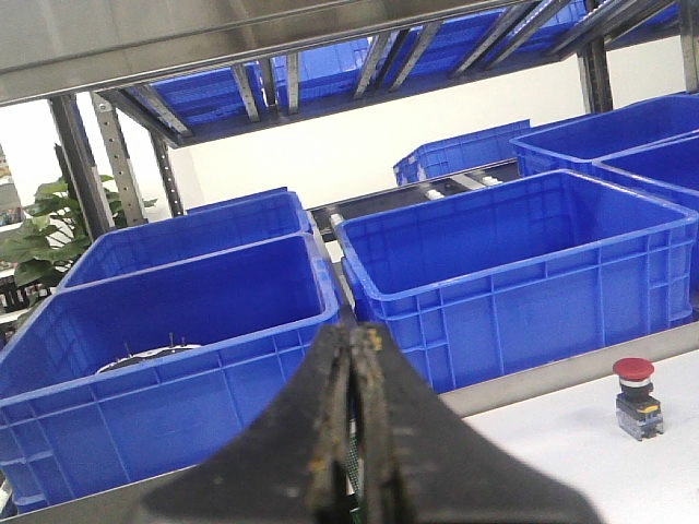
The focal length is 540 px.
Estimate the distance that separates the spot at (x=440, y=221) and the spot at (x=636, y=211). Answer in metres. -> ~0.293 metres
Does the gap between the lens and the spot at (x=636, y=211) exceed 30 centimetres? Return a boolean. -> true
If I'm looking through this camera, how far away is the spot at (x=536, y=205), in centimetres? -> ~94.3 centimetres
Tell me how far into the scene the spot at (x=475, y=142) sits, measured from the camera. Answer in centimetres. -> ~187.7 centimetres
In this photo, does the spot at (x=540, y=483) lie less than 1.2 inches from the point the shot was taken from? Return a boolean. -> false
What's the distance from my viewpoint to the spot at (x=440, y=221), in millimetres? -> ~922 millimetres
